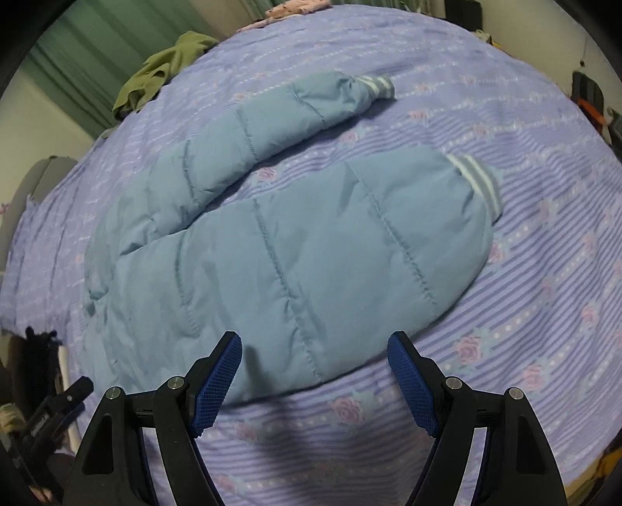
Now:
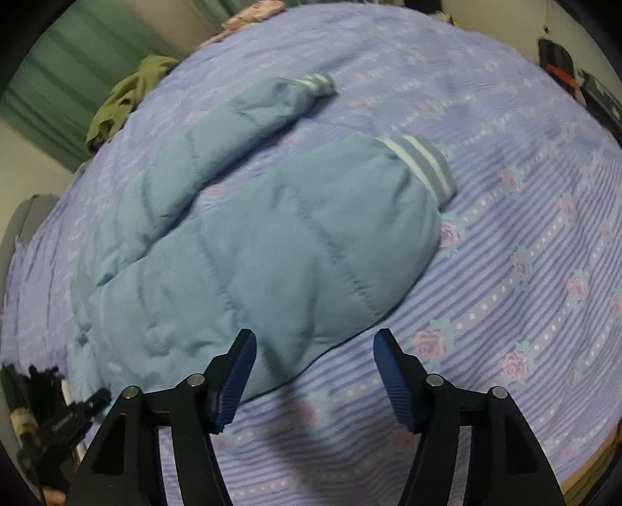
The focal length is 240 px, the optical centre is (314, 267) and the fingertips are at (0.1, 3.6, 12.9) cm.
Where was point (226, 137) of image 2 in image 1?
[285, 121]
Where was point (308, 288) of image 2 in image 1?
[377, 284]
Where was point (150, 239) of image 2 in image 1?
[188, 213]
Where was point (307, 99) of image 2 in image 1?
[368, 100]
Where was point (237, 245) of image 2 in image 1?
[300, 232]
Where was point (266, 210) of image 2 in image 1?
[335, 202]
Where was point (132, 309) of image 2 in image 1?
[163, 282]
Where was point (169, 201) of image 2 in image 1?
[216, 176]
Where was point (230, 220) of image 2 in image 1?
[294, 205]
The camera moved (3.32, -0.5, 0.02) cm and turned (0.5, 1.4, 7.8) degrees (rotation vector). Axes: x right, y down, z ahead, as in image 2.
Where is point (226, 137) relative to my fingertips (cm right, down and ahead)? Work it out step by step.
In image 1: (285, 121)
Lens distortion: too large to triangulate
Depth: about 19.8 cm
Right of the camera: about -8.6 cm
Down from the camera: about -12.7 cm
Offset = (right, down, depth) - fingertips = (-8.6, -12.7, 19.8) - (0.1, 3.6, 12.9) = (-8.7, -16.3, 6.9) cm
If I closed now, would that point be between the fingertips? no
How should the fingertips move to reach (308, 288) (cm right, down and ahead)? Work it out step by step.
In image 1: (377, 284)
Lens distortion: small
Without the rotation = (377, 284) rotated by (-0.5, -1.4, -7.8) degrees = (373, 278)
Parallax in x = 373 - 308 = 65 px
Pixels from centre = 373 - 314 = 59 px
Depth = (focal length * move right - pixels from centre * move ahead) / parallax = (240 * 3.32 - 59 * 0.02) / 65 = (796.8 - 1.18) / 65 = 795.62 / 65 = 12.2 cm
Right of the camera = (x - centre x) * depth / focal length = (308 - 314) * 12.2 / 240 = -0.3 cm
Down from the camera = (y - centre y) * depth / focal length = (288 - 267) * 12.2 / 240 = 1.1 cm
Offset = (right, down, depth) - fingertips = (-0.3, 1.1, 12.2) - (0.1, 3.6, 12.9) = (-0.4, -2.5, -0.7) cm
If I closed now, would that point be between the fingertips? no
